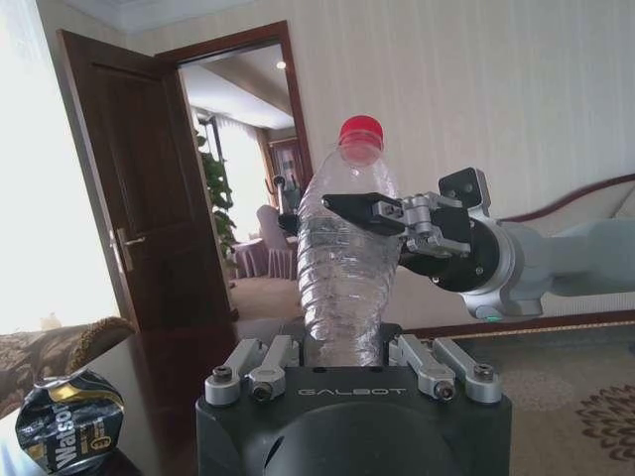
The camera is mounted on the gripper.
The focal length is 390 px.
Operator: For this image, is point (545, 178) less than 100 cm away from the camera? Answer yes or no.
Robot: no
Operator: What distance separates point (545, 178) from point (402, 135) (cm)? Just the number.
Robot: 85
Operator: Estimate how far from the lens point (301, 90) is. Answer in cm. Just the number.
Robot: 242
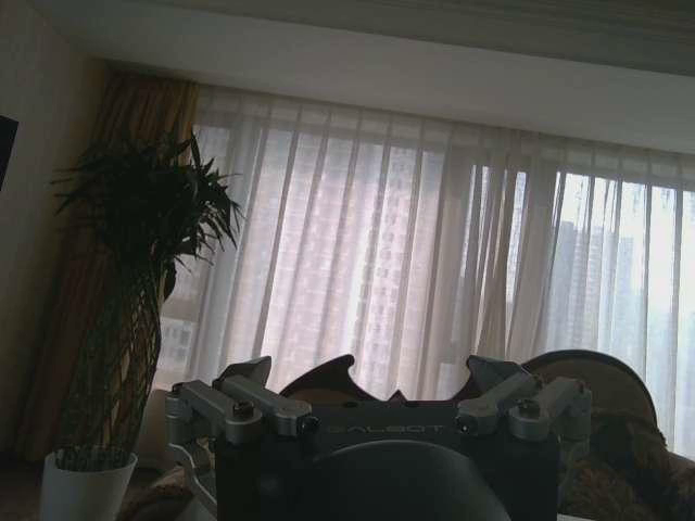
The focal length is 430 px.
Operator: For this image, is point (415, 27) less than 300 cm away from the camera? Answer yes or no.
Robot: yes
Operator: What distance separates point (362, 46) from point (415, 27) (cm)? Just the number.
Robot: 24
Operator: Estimate how far from the lens point (146, 78) is. Answer in cm. Just the number.
Robot: 253
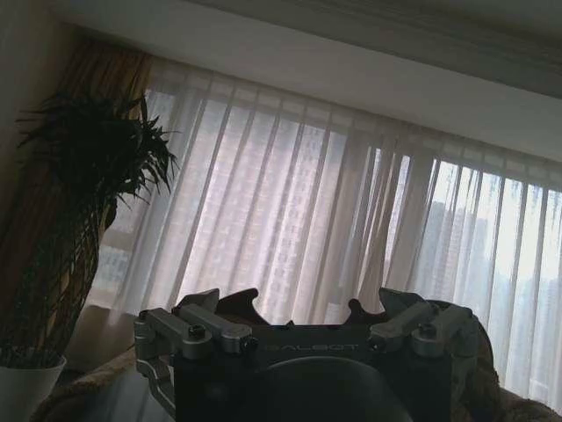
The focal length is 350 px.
Operator: For this image, is point (482, 172) less than 500 cm away from the camera? Answer yes or no.
Robot: yes
Operator: What distance separates point (398, 86) from point (184, 187) (cm)? Just the number.
Robot: 157
Operator: Estimate how far from the lens point (489, 171) is. Answer in cm. Just the number.
Robot: 267
